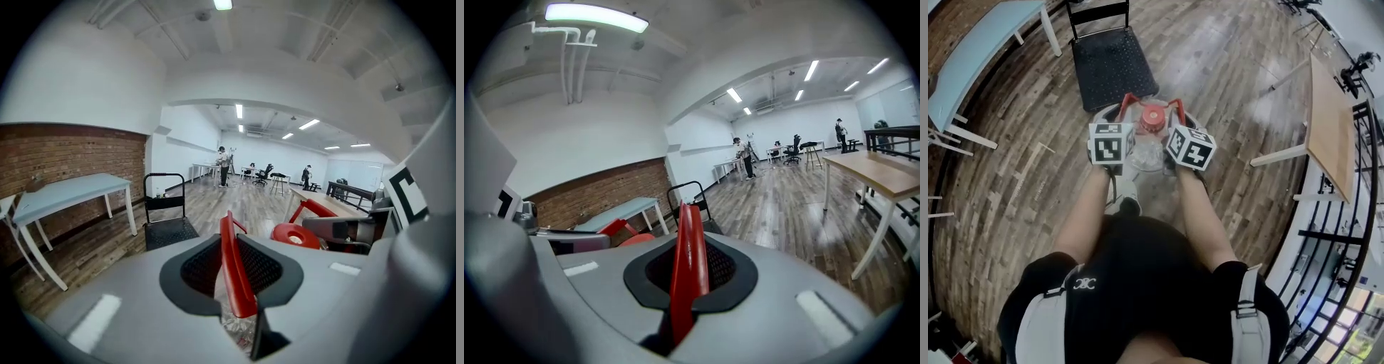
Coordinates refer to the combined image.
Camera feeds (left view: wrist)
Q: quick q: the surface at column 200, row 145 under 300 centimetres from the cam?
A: no
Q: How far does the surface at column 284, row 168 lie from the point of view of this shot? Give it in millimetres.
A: roughly 5957 millimetres
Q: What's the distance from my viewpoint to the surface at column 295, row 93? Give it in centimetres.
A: roughly 130.8 centimetres
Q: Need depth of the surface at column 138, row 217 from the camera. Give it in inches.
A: roughly 55.2 inches
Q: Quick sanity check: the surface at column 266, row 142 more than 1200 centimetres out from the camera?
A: no
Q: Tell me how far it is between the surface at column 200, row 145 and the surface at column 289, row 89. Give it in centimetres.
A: roughly 352.4 centimetres
